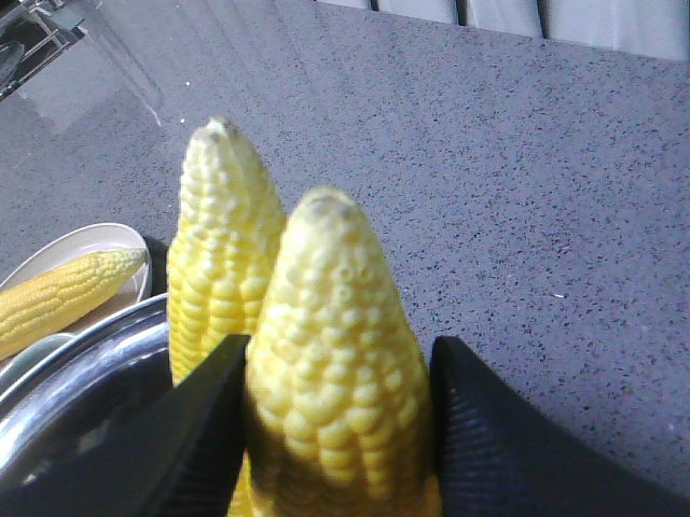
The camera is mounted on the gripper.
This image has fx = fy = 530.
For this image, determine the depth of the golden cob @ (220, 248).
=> 0.120 meters.
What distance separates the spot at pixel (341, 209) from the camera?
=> 0.088 meters.
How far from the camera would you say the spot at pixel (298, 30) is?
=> 0.676 meters.
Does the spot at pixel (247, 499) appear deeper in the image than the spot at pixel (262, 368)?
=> Yes.
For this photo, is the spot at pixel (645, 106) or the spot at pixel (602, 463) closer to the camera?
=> The spot at pixel (602, 463).
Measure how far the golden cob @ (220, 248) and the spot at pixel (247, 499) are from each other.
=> 0.057 meters.
